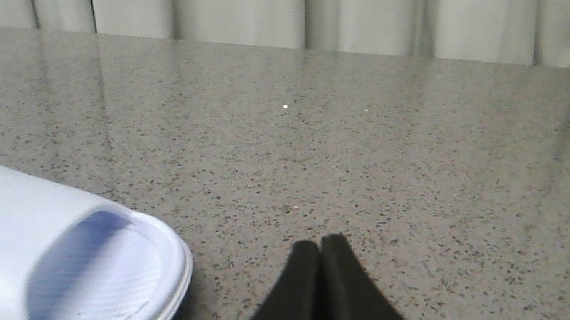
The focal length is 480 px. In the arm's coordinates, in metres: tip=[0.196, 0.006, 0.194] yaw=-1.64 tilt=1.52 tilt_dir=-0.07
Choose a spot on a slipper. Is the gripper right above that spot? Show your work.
Slipper: at (80, 291)
Going straight down, the gripper lands: below the picture
Offset right in the picture ≈ -0.090 m
Offset up in the picture ≈ 0.057 m
Picture right, in the arm's axes = (cos(yaw), sin(yaw)) = (cos(-1.64), sin(-1.64)) = (-0.069, -0.998)
Picture up, in the arm's axes = (-sin(yaw), cos(yaw)) = (0.998, -0.069)
Move = offset right * picture right + offset up * picture up = -0.090 * (-0.069, -0.998) + 0.057 * (0.998, -0.069) = (0.063, 0.086) m
Target = tip + move = (0.196, 0.006) + (0.063, 0.086) = (0.259, 0.092) m
Length of the move = sqrt(0.063^2 + 0.086^2) = 0.107 m
Lined up (within 0.02 m)? 0.107 >= 0.02, so no
